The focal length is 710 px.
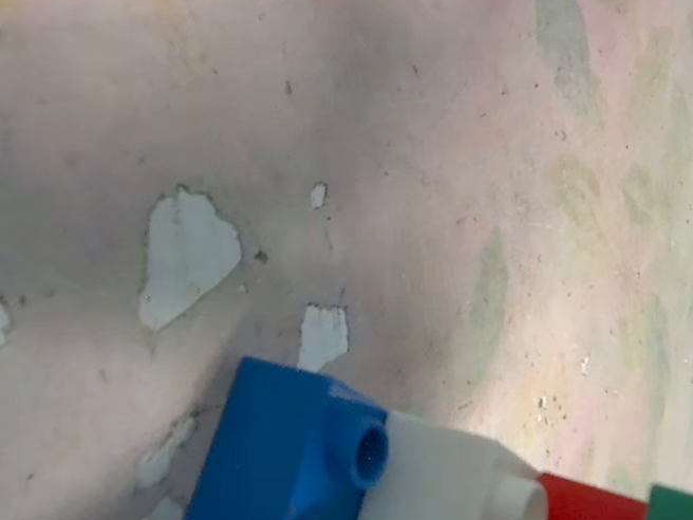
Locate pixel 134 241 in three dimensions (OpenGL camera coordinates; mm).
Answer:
(-30, 3, -97)

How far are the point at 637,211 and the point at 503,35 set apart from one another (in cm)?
11.1

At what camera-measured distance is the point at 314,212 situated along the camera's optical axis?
0.410 ft

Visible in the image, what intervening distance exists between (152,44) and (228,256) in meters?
0.032

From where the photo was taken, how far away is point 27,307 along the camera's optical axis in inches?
3.41

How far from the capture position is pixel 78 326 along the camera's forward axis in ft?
0.302

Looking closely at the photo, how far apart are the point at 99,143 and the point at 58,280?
1.8 centimetres

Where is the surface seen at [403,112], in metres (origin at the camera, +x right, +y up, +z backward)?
(0.011, 0.028, -0.144)

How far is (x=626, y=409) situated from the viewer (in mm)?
261

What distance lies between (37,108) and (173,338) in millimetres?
37

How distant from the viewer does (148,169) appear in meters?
0.098

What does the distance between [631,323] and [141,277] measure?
0.671ft

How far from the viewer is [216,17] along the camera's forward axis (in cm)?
10.4

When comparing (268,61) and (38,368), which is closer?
(38,368)

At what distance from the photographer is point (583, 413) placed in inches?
9.07

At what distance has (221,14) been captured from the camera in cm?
10.5

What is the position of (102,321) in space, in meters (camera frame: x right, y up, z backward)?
(-0.033, -0.008, -0.095)

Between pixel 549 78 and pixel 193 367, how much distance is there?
0.133 m

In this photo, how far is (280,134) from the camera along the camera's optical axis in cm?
11.7
